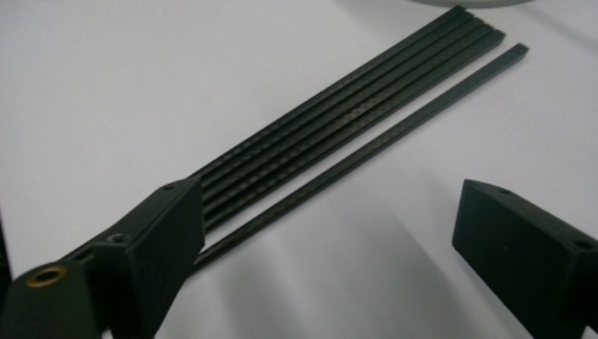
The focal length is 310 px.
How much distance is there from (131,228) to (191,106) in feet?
0.334

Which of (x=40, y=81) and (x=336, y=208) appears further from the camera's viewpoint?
(x=40, y=81)

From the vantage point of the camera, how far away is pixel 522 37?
0.524 feet

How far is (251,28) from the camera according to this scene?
17.8 centimetres

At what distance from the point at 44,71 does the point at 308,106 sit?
0.154 m

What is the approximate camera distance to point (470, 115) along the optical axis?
0.139 metres

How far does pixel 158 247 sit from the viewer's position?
0.217 feet

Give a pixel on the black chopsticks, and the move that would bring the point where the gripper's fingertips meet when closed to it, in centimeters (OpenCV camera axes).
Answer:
(353, 116), offset (1.6, -3.0, 2.7)

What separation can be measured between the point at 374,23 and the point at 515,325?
0.508 ft

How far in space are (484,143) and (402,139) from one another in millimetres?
35

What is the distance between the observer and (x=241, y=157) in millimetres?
133

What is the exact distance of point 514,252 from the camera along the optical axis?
7.0 centimetres

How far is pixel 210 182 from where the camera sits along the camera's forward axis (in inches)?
5.05

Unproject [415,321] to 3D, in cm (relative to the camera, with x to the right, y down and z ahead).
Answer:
(3.9, 5.1, 10.2)

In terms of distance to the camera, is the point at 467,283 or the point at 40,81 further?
the point at 40,81

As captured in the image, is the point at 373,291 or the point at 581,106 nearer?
the point at 373,291

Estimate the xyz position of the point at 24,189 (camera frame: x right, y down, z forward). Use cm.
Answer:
(-12.2, 0.9, 13.6)

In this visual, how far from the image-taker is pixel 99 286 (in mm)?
59
